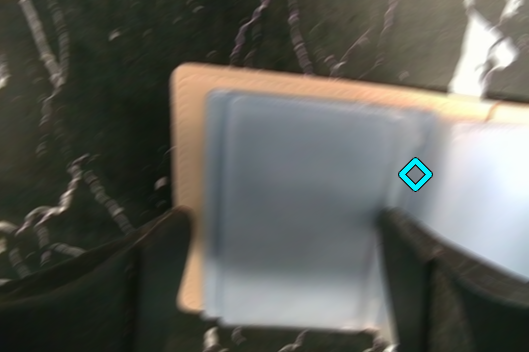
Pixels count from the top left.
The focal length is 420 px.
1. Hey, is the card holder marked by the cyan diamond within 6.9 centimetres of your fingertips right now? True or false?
True
